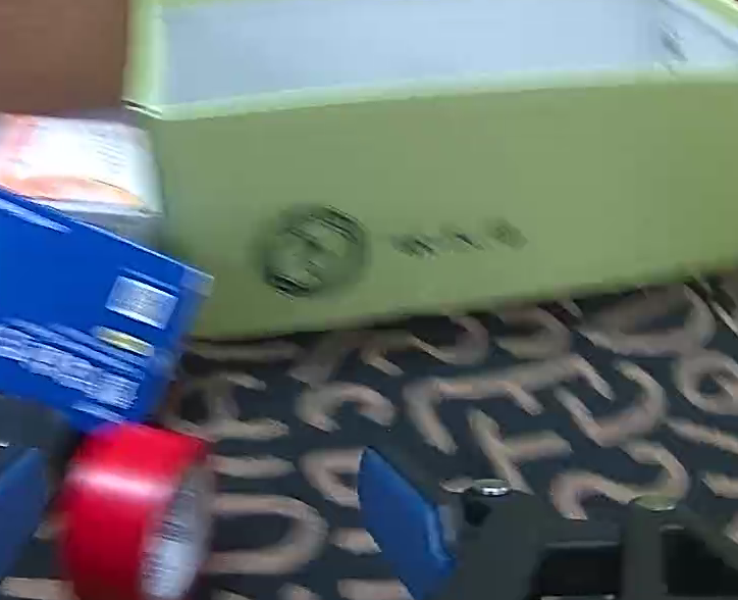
[request] If you measured from the camera, would the spot at pixel column 368, row 207 or the spot at pixel column 702, row 54 be closer? Reply in plain English.
[reply] Of the two, the spot at pixel column 368, row 207 and the spot at pixel column 702, row 54, the one nearest the camera is the spot at pixel column 368, row 207.
[request] If you measured from the camera, would the spot at pixel column 31, row 45 or the spot at pixel column 62, row 312 be closer? Reply in plain English.
[reply] Of the two, the spot at pixel column 31, row 45 and the spot at pixel column 62, row 312, the one nearest the camera is the spot at pixel column 62, row 312.
[request] If you measured from the camera, would the spot at pixel column 691, row 126 or the spot at pixel column 722, row 508 be closer? Reply in plain English.
[reply] Of the two, the spot at pixel column 691, row 126 and the spot at pixel column 722, row 508, the one nearest the camera is the spot at pixel column 722, row 508.
[request] depth of the spot at pixel column 655, row 142
Reply in plain English.
[reply] The image puts the spot at pixel column 655, row 142 at a depth of 261 mm.
[request] What's the straight distance from the spot at pixel column 31, row 45 over to the spot at pixel column 62, row 312? Reply in plain English.
[reply] The Euclidean distance from the spot at pixel column 31, row 45 to the spot at pixel column 62, row 312 measures 196 mm.
[request] Find the real distance, not the image one, between the spot at pixel column 722, row 508 and the spot at pixel column 702, row 54. Reply in plain English.
[reply] The distance from the spot at pixel column 722, row 508 to the spot at pixel column 702, row 54 is 247 mm.
